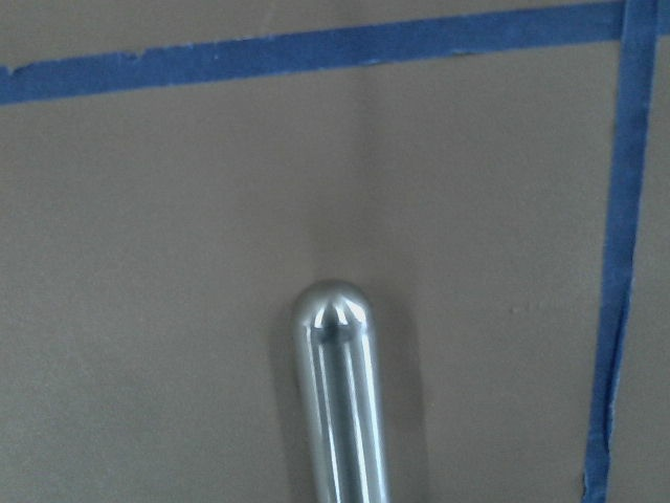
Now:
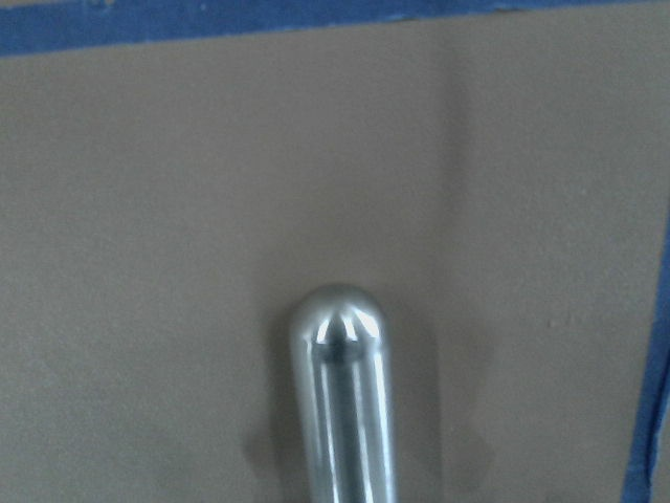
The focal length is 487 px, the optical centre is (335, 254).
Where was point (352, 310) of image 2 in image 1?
[343, 300]
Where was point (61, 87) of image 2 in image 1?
[99, 122]
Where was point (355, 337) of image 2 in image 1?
[346, 322]
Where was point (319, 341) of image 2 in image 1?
[317, 326]
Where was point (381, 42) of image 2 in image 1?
[361, 81]
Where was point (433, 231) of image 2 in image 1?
[410, 234]
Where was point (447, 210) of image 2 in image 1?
[421, 216]
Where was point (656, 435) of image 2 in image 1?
[611, 406]
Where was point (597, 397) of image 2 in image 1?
[557, 374]
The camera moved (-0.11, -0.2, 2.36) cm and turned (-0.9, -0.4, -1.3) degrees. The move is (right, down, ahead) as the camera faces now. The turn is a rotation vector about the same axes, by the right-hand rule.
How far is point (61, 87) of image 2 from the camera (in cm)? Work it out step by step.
In image 1: (99, 122)
Lens distortion: small
Corrected for the turn = (99, 122) rotated by (0.9, 0.4, 1.3) degrees = (105, 109)
Disparity in x = 105 - 61 = 44 px
Pixels from centre = 105 - 335 = -230 px
Depth = (focal length · move right - pixels from centre · move ahead) / disparity = (487 · (-0.11) - (-230) · 2.36) / 44 = (-53.57 - (-542.8)) / 44 = 489.23 / 44 = 11.1 cm
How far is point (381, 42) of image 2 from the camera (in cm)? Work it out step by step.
In image 1: (361, 81)
Lens distortion: small
Corrected for the turn = (361, 81) rotated by (0.9, 0.4, 1.3) degrees = (369, 73)
Disparity in y = 73 - 42 = 31 px
Pixels from centre = 73 - 254 = -181 px
Depth = (focal length · move down - pixels from centre · move ahead) / disparity = (487 · (-0.2) - (-181) · 2.36) / 31 = (-97.4 - (-427.16)) / 31 = 329.76 / 31 = 10.6 cm
